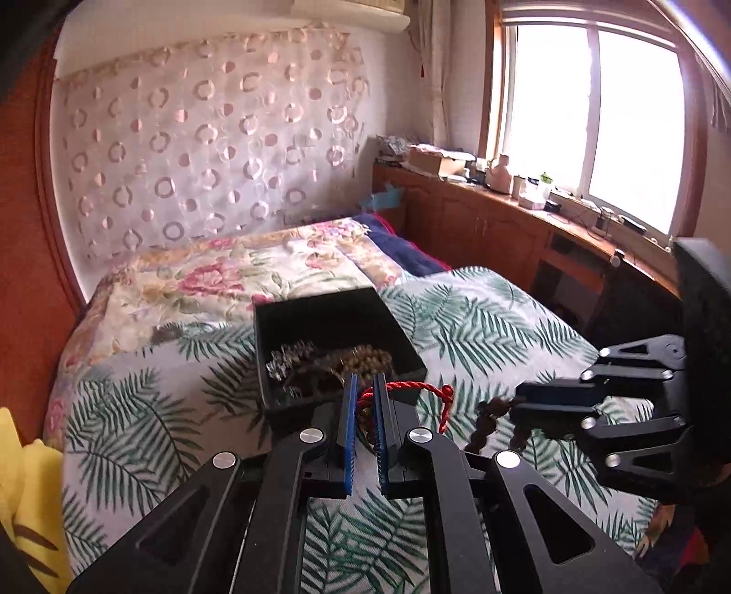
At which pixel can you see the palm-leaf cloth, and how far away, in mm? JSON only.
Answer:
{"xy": [480, 329], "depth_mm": 345}

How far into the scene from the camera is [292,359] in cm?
27.9

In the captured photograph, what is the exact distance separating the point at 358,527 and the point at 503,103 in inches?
90.03

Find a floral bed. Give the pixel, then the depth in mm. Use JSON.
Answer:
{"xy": [238, 273], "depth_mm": 1004}

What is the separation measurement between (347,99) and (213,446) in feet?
7.344

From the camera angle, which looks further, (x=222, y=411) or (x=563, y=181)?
(x=563, y=181)

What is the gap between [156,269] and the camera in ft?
3.194

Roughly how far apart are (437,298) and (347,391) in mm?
316

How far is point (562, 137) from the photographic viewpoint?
1167 millimetres

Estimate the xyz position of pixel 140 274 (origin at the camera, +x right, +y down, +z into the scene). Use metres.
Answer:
(-0.965, -0.156, 0.913)

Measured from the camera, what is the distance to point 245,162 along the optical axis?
1.620 meters

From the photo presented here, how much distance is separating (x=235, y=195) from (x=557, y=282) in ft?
7.175

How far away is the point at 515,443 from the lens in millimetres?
145

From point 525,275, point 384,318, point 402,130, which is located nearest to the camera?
point 384,318

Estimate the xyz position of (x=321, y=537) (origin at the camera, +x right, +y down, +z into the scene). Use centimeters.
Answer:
(-3.1, 16.0, 15.0)

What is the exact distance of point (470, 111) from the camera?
157.1 centimetres

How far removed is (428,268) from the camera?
1.083m

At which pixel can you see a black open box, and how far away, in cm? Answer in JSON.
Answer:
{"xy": [333, 320], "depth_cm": 30.2}

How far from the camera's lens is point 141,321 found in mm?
703

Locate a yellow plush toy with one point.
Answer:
[27,493]

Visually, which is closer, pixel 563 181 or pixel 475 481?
pixel 475 481

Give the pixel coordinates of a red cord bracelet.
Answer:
(447, 394)
